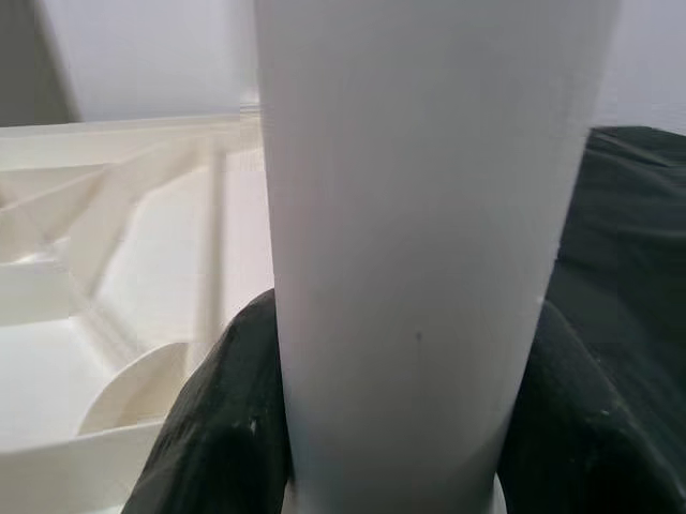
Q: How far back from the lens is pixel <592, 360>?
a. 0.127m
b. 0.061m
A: b
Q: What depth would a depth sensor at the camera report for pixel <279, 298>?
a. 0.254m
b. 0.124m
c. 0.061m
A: c
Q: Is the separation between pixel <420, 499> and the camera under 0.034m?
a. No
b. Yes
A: a
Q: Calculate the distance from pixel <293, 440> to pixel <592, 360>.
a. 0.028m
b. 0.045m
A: b
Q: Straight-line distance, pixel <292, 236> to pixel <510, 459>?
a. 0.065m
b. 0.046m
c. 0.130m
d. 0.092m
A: b
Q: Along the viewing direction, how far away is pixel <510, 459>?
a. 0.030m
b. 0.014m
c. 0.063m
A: c
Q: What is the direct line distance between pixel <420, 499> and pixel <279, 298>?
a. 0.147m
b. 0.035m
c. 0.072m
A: b
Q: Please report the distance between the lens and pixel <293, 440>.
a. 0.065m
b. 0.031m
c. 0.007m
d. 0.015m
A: a
